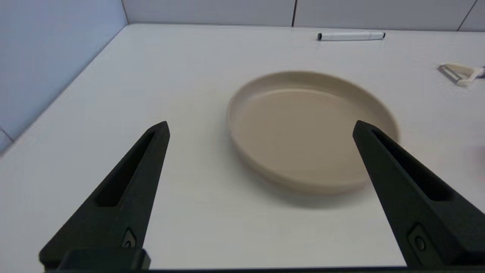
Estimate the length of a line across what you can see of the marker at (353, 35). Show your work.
True span ≈ 15.7 cm
Edge pixels: (317, 36), (385, 35)
Apparent span = √((385 − 317)² + (36 − 35)²) = 68 px
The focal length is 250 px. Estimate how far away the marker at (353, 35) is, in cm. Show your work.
Distance = focal length × true span / apparent span = 250 × 15.7 / 68 = 57.7 cm
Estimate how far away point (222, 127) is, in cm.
33.3
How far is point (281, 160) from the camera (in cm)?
28.8
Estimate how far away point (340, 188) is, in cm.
23.5
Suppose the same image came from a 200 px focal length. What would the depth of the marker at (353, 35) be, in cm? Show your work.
Distance = focal length × true span / apparent span = 200 × 15.7 / 68 = 46.2 cm
